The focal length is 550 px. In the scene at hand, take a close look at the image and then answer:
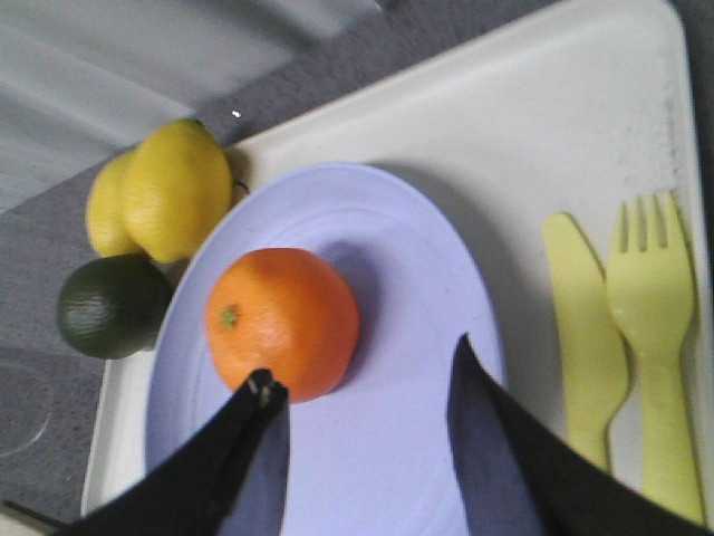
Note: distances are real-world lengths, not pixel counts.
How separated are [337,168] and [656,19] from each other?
148 mm

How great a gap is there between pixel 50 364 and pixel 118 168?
0.698 feet

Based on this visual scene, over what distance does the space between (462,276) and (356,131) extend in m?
0.12

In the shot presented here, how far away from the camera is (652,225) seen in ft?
0.62

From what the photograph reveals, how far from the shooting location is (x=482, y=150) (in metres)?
0.25

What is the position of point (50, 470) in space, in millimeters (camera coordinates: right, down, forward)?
(-232, 165, 424)

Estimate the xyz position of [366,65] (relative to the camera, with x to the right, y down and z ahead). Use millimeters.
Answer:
(7, -110, 319)

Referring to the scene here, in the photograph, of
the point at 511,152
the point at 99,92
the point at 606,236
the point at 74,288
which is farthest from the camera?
the point at 99,92

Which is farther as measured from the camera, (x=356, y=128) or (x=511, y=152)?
(x=356, y=128)

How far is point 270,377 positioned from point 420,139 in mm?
193

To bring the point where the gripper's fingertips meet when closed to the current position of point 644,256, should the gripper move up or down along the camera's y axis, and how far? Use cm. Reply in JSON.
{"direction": "up", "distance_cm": 3.2}

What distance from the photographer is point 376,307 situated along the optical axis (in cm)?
26.5

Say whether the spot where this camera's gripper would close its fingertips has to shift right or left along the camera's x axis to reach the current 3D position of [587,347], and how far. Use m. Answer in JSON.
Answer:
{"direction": "right", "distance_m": 0.079}

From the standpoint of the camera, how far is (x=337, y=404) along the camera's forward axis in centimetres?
26.5

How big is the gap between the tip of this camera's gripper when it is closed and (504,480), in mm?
43

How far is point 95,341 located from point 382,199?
20.4 centimetres

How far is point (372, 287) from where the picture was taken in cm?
27.0

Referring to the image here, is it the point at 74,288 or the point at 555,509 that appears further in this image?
the point at 74,288

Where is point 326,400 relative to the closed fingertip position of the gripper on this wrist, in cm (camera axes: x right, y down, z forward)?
(-1.6, 3.9, 15.4)

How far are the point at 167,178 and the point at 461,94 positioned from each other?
0.569 feet

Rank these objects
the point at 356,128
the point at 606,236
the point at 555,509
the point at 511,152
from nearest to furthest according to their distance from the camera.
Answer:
the point at 555,509
the point at 606,236
the point at 511,152
the point at 356,128

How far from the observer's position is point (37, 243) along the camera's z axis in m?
0.57

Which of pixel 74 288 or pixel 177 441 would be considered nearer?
pixel 177 441

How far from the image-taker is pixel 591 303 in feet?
0.65

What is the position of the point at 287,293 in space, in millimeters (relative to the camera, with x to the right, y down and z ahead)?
(-27, 15, 224)

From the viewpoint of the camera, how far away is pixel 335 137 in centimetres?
31.4

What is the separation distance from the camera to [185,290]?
324 millimetres
